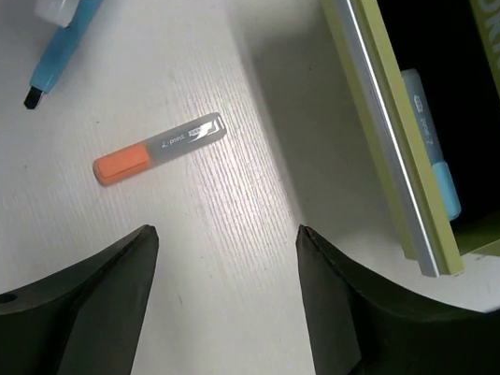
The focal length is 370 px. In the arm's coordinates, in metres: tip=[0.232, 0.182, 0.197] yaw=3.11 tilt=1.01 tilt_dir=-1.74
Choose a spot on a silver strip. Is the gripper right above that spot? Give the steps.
Silver strip: pixel (352, 32)
Going straight down, the gripper lands at: (191, 233)
Gap right in the image ~ 0.085 m
Gap up in the image ~ 0.125 m
Image right, in the arm's axes = (cos(yaw), sin(yaw)) = (cos(3.11), sin(3.11)) = (-1.000, 0.032)
Image up, in the arm's axes = (-sin(yaw), cos(yaw)) = (-0.032, -1.000)
Move = gap right * image right + gap up * image up = 0.085 * (-1.000, 0.032) + 0.125 * (-0.032, -1.000) = (-0.089, -0.122) m
Target = tip + move = (0.232, 0.182) + (-0.089, -0.122) = (0.143, 0.060) m
Length of the move = sqrt((-0.089)**2 + (-0.122)**2) = 0.151 m
Lined up (within 0.02 m)? 0.151 >= 0.02, so no
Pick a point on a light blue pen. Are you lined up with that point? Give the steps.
Light blue pen: pixel (56, 57)
Going straight down, the gripper lands at: (191, 233)
Gap right in the image ~ -0.119 m
Gap up in the image ~ 0.147 m
Image right, in the arm's axes = (cos(yaw), sin(yaw)) = (cos(3.11), sin(3.11)) = (-1.000, 0.032)
Image up, in the arm's axes = (-sin(yaw), cos(yaw)) = (-0.032, -1.000)
Move = gap right * image right + gap up * image up = -0.119 * (-1.000, 0.032) + 0.147 * (-0.032, -1.000) = (0.114, -0.151) m
Target = tip + move = (0.232, 0.182) + (0.114, -0.151) = (0.346, 0.031) m
Length of the move = sqrt(0.114**2 + (-0.151)**2) = 0.189 m
Lined up (within 0.02 m)? 0.189 >= 0.02, so no
